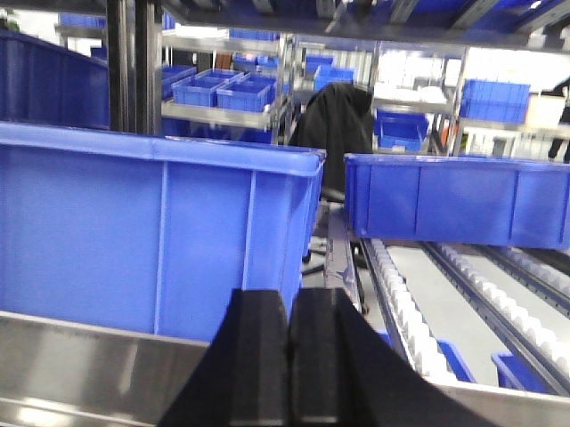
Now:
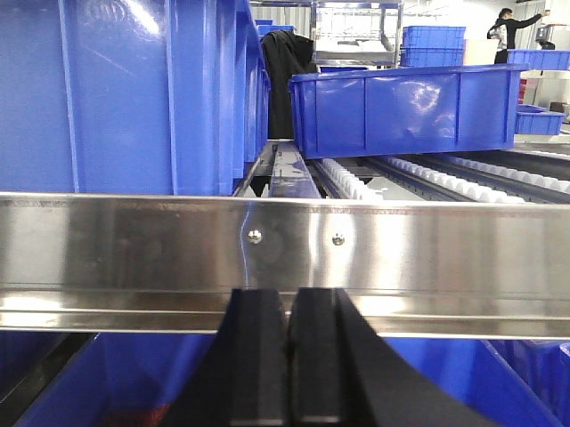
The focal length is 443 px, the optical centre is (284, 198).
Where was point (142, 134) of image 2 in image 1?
[215, 293]
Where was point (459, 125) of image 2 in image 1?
[513, 221]
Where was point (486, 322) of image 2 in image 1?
out of view
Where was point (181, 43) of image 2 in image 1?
[258, 223]
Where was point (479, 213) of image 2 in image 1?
[520, 410]
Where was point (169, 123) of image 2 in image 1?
[240, 287]
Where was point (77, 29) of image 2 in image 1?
[173, 205]
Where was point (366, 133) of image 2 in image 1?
[417, 219]
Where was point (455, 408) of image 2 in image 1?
on the gripper
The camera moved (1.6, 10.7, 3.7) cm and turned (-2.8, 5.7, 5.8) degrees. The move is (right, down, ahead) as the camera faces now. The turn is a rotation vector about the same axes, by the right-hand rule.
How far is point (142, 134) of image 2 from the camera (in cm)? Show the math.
In image 1: (215, 293)
Lens distortion: small
Without the rotation = (215, 293) rotated by (2.8, -5.7, -5.8) degrees = (179, 281)
Shift in y = 281 − 134 = 147 px
Pixels from centre = 281 − 198 = 83 px
Depth = (focal length × move down − pixels from centre × move ahead) / shift = (443 × 10.7 − 83 × 3.7) / 147 = (4740.1 − 307.1) / 147 = 4433 / 147 = 30.2 cm
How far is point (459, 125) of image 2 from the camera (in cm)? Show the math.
In image 1: (513, 221)
Lens distortion: small
Without the rotation = (513, 221) rotated by (2.8, -5.7, -5.8) degrees = (460, 179)
Shift in y = 179 − 125 = 54 px
Pixels from centre = 179 − 198 = -19 px
Depth = (focal length × move down − pixels from centre × move ahead) / shift = (443 × 10.7 − (-19) × 3.7) / 54 = (4740.1 − (-70.3)) / 54 = 4810.4 / 54 = 89.1 cm
